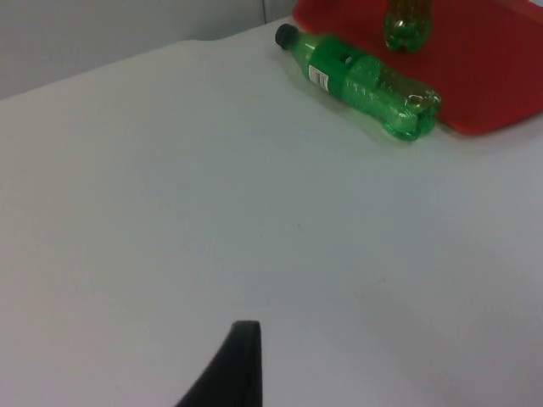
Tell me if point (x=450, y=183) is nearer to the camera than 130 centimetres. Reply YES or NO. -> YES.
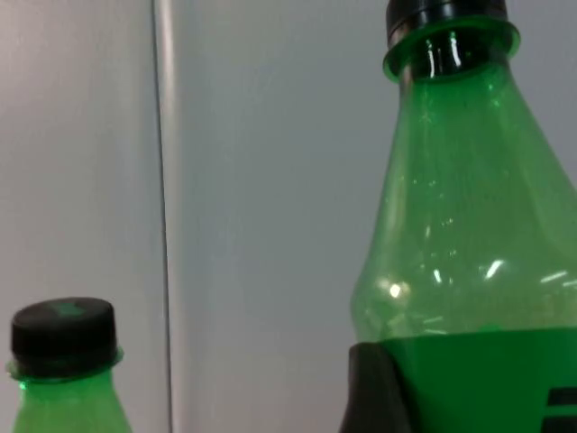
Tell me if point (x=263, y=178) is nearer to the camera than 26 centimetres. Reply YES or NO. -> NO.
